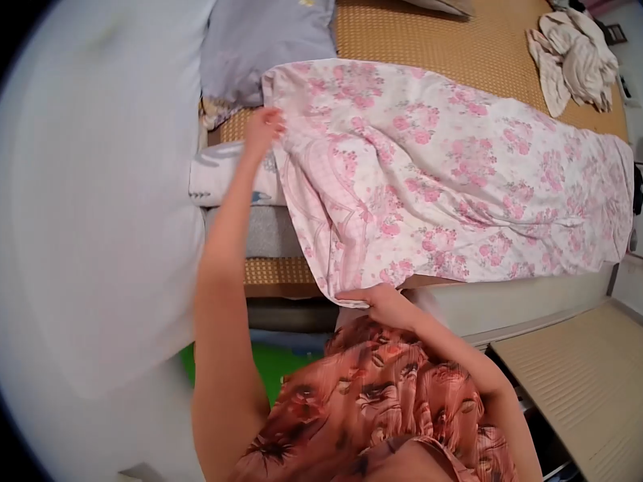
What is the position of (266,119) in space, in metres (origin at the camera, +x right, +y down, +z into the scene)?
(-0.107, -0.225, 0.414)

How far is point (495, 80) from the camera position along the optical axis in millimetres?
515

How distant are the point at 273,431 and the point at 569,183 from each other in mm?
967

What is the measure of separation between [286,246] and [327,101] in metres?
0.394

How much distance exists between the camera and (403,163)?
60.7 cm

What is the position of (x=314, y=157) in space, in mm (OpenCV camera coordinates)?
(-16, -173, 495)

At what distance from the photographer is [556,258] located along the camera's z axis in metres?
0.593

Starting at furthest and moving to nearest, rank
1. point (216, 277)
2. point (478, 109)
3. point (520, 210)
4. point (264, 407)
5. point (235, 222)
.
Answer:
point (520, 210) → point (478, 109) → point (235, 222) → point (216, 277) → point (264, 407)

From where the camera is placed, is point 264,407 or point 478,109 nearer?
point 264,407

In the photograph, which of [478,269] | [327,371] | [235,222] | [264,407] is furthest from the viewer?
[478,269]

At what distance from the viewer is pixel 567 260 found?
0.617 m

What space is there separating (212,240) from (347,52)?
62.8cm

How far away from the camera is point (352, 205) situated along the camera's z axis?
0.484m

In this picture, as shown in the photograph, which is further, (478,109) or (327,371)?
(478,109)

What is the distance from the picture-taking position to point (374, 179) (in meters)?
0.540

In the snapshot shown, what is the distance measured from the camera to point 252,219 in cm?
60.6

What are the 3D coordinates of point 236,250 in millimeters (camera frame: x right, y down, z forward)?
(-120, 13, 331)

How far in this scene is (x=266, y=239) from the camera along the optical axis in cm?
61.0

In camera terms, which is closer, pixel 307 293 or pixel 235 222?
pixel 235 222

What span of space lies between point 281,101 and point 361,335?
57.1 centimetres

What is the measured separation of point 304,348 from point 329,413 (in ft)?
1.644

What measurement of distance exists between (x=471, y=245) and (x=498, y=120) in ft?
1.253

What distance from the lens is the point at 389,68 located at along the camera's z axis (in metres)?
0.511
